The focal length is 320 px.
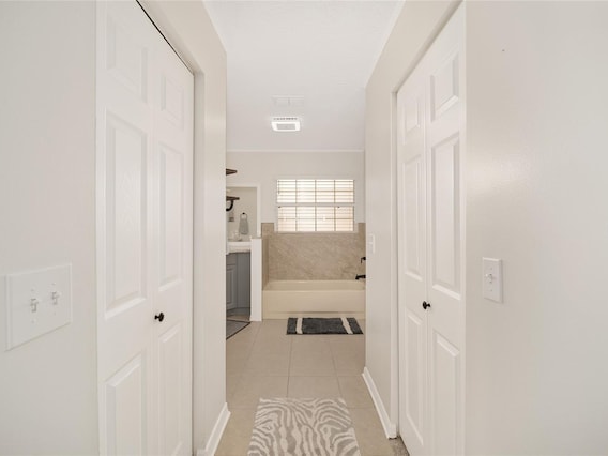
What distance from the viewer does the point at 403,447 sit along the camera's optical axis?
5.74ft

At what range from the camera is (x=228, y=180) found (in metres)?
5.19

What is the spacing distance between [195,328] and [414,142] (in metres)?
1.46

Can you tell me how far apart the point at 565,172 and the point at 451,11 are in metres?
0.84

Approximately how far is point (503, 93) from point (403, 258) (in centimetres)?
109

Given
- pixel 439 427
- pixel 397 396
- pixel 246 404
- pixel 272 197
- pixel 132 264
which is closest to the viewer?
pixel 132 264

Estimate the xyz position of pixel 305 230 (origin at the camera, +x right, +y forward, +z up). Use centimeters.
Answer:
(3, 536, -5)

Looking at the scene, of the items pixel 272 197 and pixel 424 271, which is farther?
pixel 272 197

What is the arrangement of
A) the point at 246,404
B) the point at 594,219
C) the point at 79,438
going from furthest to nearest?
1. the point at 246,404
2. the point at 79,438
3. the point at 594,219

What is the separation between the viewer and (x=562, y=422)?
0.68 meters

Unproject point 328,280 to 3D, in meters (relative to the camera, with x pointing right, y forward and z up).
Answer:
(0.40, 5.25, -0.88)

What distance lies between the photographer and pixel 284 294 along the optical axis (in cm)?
431

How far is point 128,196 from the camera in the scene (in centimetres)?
104

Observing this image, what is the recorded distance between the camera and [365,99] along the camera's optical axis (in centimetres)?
283

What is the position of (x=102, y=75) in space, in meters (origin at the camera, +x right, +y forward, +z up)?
(-0.55, 0.87, 0.42)

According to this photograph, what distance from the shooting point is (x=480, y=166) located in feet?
3.18

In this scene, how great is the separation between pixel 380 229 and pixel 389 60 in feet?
3.48

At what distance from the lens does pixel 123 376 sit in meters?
1.02

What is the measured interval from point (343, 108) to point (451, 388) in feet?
9.20

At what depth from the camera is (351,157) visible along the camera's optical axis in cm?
521

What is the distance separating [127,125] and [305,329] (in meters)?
3.26

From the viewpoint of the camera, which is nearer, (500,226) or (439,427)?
(500,226)
